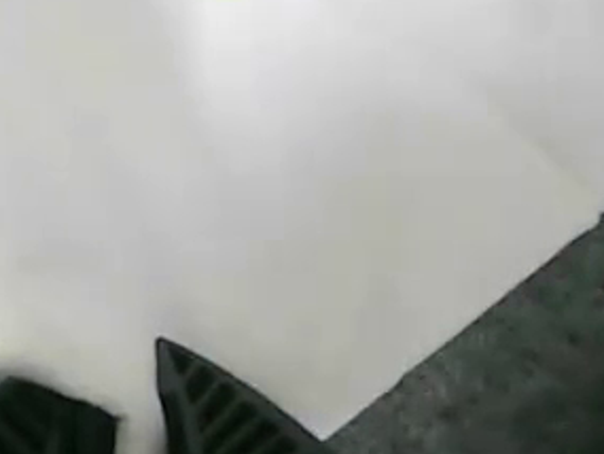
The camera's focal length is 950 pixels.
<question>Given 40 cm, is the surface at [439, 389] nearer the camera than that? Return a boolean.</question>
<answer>true</answer>
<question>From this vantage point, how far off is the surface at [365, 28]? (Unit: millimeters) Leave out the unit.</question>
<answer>142</answer>
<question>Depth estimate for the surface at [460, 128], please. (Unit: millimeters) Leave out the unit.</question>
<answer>152</answer>
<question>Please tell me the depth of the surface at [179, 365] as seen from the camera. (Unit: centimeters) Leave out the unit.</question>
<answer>12.4</answer>
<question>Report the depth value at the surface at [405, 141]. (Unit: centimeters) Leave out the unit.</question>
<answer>15.1</answer>
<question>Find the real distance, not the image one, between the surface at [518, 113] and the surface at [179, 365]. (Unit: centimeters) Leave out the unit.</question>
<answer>6.7</answer>
